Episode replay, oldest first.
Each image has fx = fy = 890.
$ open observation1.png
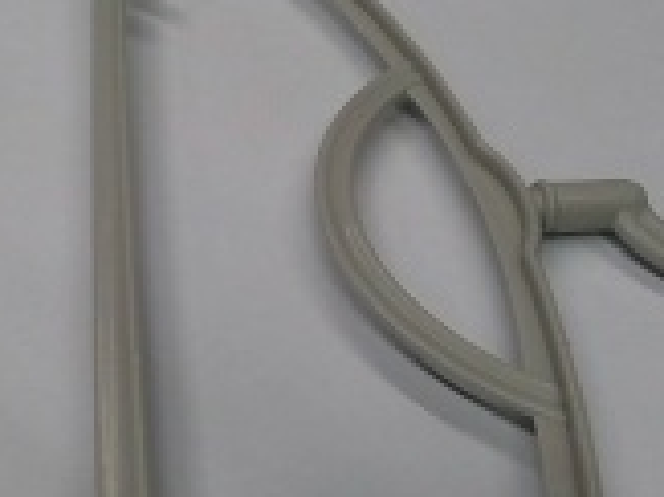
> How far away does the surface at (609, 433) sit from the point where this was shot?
The surface at (609, 433) sits 199 millimetres from the camera.
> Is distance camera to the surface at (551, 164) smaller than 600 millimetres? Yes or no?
Yes
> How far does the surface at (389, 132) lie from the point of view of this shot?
The surface at (389, 132) lies at roughly 265 millimetres from the camera.
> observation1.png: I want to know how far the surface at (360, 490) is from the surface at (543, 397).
From the surface at (360, 490) to the surface at (543, 397) it is 47 millimetres.
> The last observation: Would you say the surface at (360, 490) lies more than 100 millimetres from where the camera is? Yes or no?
Yes
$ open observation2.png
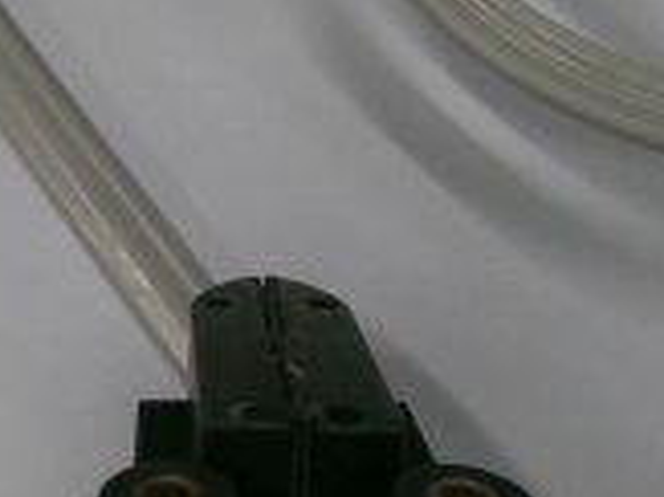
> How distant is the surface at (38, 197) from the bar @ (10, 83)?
The vector from the bar @ (10, 83) to the surface at (38, 197) has a length of 22 millimetres.
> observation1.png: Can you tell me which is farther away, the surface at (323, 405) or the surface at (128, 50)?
Between the surface at (323, 405) and the surface at (128, 50), the greater distance from the camera belongs to the surface at (128, 50).
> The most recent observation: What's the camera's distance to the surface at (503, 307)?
Looking through the camera, the surface at (503, 307) is about 130 millimetres away.
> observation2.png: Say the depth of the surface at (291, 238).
The depth of the surface at (291, 238) is 132 millimetres.
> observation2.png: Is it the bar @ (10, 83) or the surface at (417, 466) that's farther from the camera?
Between the bar @ (10, 83) and the surface at (417, 466), the more distant from the lens is the bar @ (10, 83).
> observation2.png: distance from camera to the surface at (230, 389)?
The range from the camera to the surface at (230, 389) is 78 millimetres.
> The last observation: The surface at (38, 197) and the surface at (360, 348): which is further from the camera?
Comparing how far the surface at (38, 197) and the surface at (360, 348) are from the camera, the farther is the surface at (38, 197).
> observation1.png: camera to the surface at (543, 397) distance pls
The estimated depth of the surface at (543, 397) from the camera is 202 millimetres.
